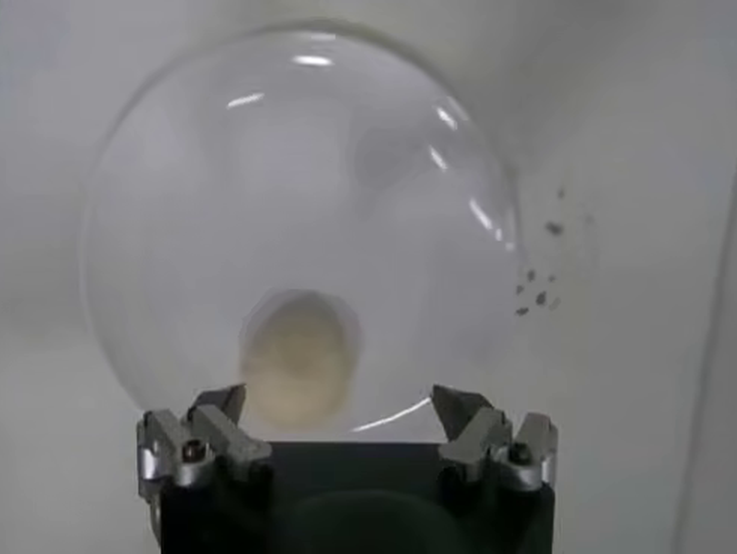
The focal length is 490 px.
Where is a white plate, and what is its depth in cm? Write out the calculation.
Pixel: (300, 172)
Opposite edges: (86, 224), (515, 245)
Apparent span = √((515 - 86)² + (245 - 224)²) = 430 px
Real span ≈ 31.9 cm
Depth = focal length · real span / apparent span = 490 · 31.9 / 430 = 36.4 cm
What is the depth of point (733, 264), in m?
0.399
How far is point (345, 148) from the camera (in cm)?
36.7
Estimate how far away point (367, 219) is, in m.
0.373
